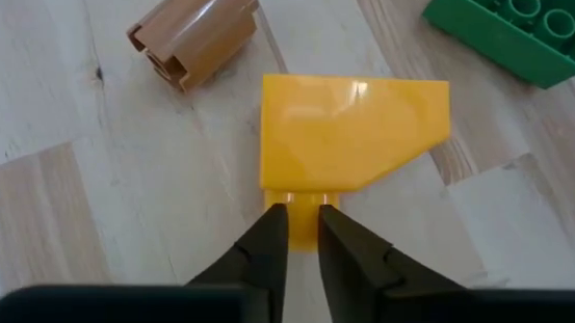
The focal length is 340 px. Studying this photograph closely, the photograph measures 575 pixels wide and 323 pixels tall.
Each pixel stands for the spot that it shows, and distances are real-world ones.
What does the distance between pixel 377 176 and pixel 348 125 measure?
0.019 metres

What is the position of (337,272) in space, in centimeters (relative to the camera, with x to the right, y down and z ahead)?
(1.2, 2.7, 8.2)

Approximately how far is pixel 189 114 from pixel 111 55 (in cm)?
4.4

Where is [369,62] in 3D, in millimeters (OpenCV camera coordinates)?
(37, -45, 154)

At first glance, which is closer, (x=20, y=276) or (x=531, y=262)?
(x=20, y=276)

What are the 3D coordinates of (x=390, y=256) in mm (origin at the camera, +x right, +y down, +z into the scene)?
(21, 20, 71)

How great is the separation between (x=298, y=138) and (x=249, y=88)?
0.049 meters

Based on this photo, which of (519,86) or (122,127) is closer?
(122,127)

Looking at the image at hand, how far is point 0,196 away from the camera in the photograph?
5.03 inches

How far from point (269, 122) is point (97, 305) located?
81 mm

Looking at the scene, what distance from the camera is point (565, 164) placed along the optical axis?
15.3 centimetres

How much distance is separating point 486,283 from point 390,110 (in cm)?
8.5

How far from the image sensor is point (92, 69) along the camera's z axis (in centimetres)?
14.1

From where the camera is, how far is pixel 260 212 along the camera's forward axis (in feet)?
0.448

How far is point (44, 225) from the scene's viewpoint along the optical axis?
12.7cm

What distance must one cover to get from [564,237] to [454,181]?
5.1 centimetres

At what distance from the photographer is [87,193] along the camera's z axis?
131 mm

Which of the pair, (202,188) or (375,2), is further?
(375,2)

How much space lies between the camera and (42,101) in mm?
136

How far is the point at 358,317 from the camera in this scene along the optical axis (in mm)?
70

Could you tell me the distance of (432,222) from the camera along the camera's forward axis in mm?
143
